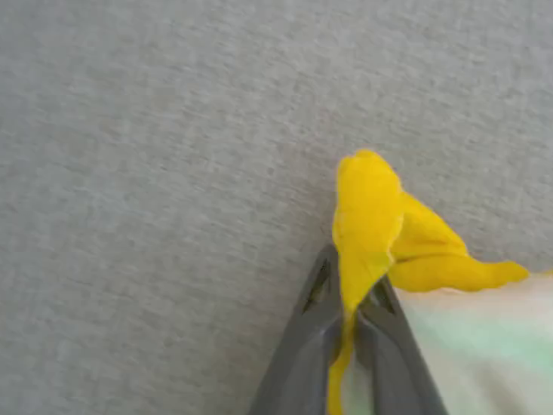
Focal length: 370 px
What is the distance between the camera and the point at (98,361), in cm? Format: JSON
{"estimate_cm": 10.1}
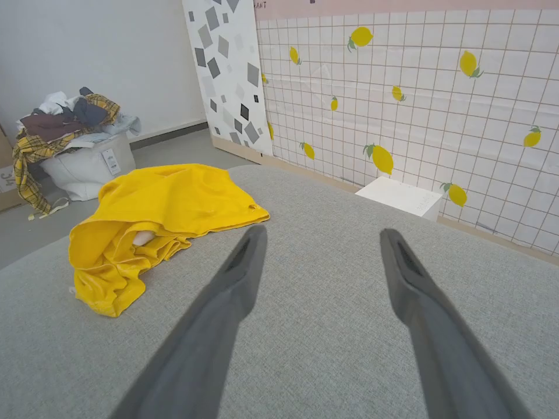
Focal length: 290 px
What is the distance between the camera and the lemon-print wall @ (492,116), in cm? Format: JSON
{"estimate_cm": 64.2}
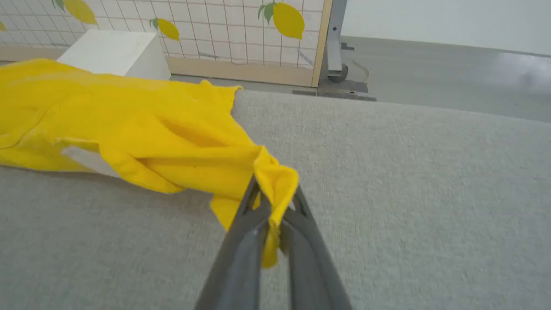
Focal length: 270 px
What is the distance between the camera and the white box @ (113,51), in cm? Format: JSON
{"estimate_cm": 70.0}
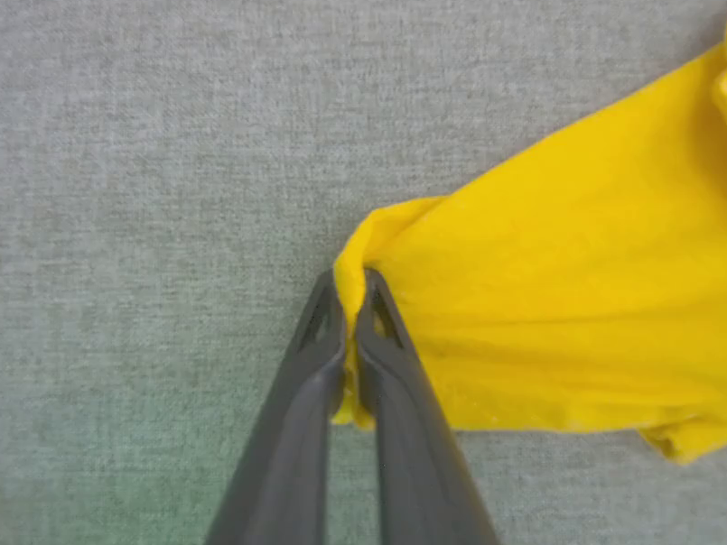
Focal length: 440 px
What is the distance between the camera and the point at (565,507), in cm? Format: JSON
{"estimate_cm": 10.7}
